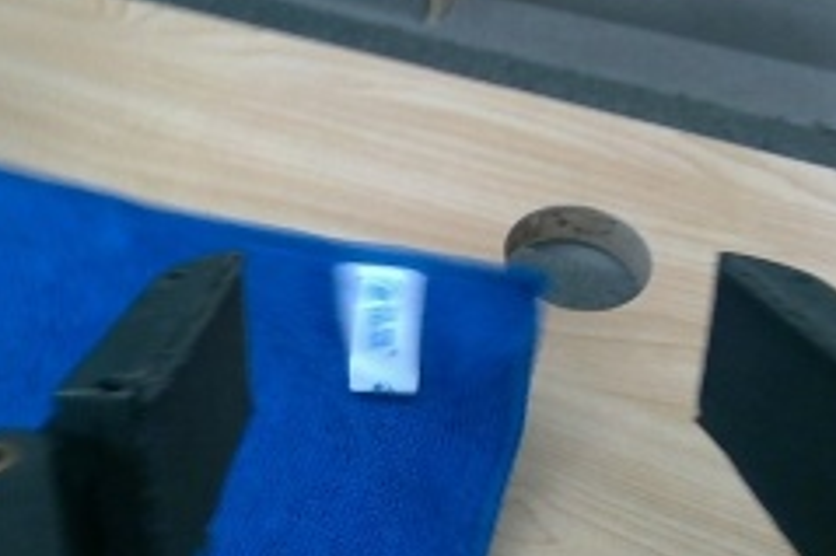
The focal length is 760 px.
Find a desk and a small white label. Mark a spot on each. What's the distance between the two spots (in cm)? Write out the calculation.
Desk: pixel (578, 257), depth ~ 26.6 cm
Small white label: pixel (383, 326), depth ~ 22.5 cm
Gap across the image ~ 7.0 cm
Depth gap = 26.6 - 22.5 = 4.1 cm
Total distance = sqrt(gap across the image**2 + depth gap**2) = sqrt(7.0**2 + 4.1**2) = 8.1 cm
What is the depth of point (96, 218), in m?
0.272
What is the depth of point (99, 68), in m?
0.344
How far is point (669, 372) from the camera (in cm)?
22.7
